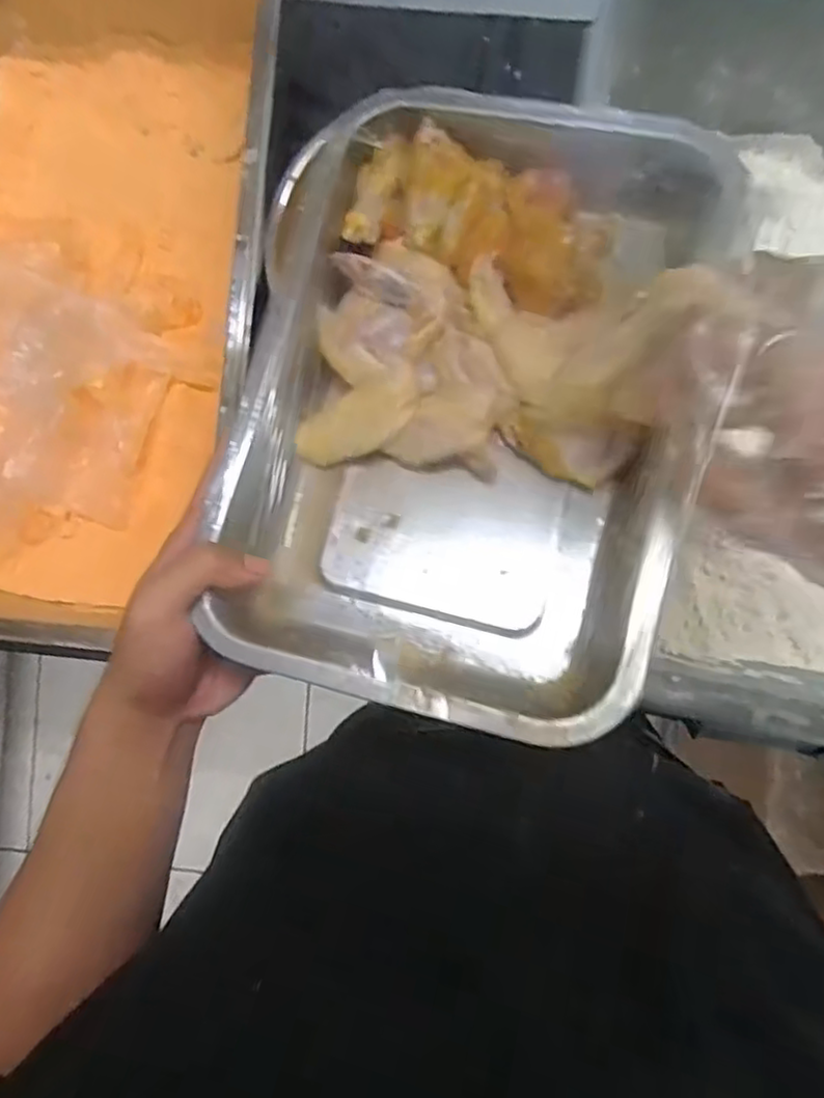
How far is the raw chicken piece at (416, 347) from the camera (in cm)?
37.6
